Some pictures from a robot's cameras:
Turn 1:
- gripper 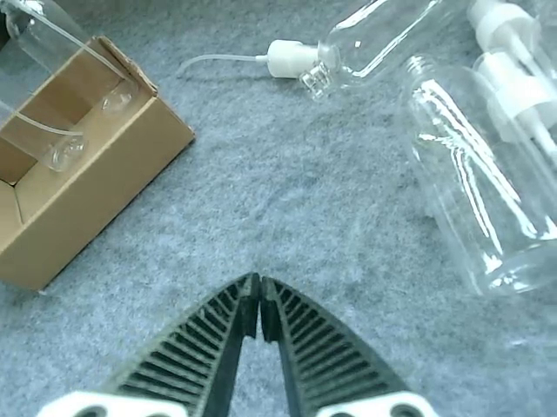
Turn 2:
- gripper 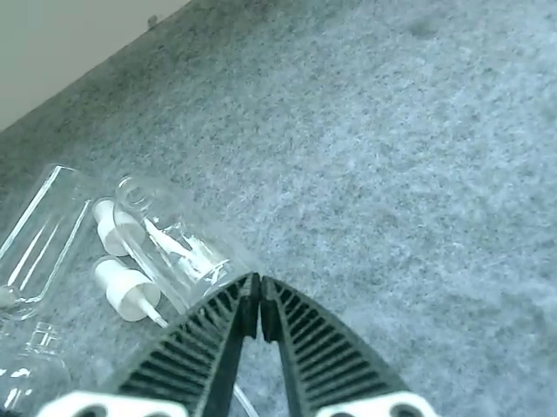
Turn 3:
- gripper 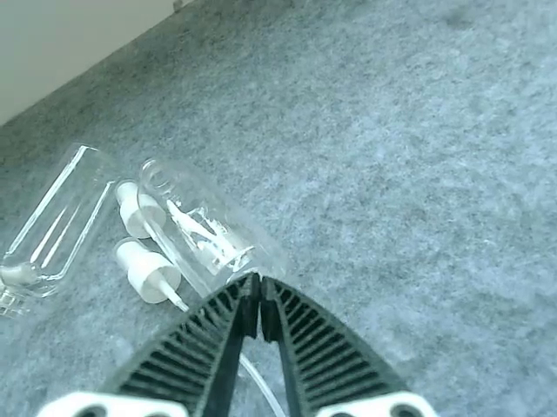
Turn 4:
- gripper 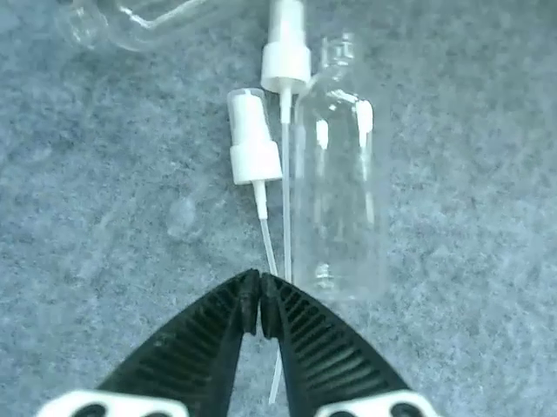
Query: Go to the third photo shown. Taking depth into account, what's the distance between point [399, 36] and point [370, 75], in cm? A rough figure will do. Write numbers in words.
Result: Three centimetres
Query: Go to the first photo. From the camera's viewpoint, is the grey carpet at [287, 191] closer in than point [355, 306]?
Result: No
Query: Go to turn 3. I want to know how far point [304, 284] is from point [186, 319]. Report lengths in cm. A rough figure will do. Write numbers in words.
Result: Nine centimetres
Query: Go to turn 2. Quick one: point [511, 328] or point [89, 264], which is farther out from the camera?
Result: Point [89, 264]
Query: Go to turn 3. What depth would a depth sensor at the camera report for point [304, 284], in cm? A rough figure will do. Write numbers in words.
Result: Nineteen centimetres
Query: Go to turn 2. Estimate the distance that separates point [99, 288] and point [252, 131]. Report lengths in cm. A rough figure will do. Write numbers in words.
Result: Thirteen centimetres
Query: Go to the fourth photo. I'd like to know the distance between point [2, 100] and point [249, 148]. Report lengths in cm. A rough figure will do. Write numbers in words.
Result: Twelve centimetres
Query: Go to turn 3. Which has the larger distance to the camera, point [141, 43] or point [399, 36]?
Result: Point [141, 43]
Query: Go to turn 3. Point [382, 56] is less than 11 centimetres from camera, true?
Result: No
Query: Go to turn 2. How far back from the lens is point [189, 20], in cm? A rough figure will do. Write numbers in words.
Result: Thirty-five centimetres
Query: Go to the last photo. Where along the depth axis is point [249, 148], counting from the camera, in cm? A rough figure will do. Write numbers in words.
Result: Seventeen centimetres
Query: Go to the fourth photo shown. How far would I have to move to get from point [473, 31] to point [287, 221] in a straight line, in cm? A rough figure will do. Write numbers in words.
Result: Fourteen centimetres
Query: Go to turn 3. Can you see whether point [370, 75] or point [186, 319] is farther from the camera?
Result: Point [370, 75]
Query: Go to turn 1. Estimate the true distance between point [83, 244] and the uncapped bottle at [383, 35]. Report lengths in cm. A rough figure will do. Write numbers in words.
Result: Twenty-three centimetres
